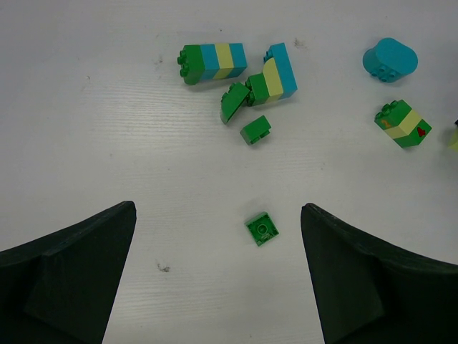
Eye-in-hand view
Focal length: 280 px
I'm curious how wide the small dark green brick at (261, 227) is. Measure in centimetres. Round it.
approximately 3 centimetres
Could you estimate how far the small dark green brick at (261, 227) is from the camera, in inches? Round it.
approximately 14 inches
